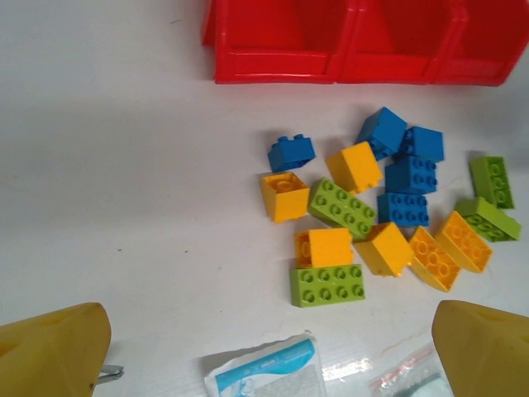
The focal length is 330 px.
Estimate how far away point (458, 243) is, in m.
0.34
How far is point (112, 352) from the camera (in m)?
0.23
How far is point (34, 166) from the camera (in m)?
0.24
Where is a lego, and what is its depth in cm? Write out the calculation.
Position in the image: (380, 215)
Opposite edges: (402, 193), (402, 226)
Apparent size = 226 − 193 = 33 px
True size ≈ 3.2 cm
Depth = focal length × true size / apparent size = 330 × 3.2 / 33 = 32.0 cm
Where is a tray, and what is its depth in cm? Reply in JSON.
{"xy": [331, 58], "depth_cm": 29.7}
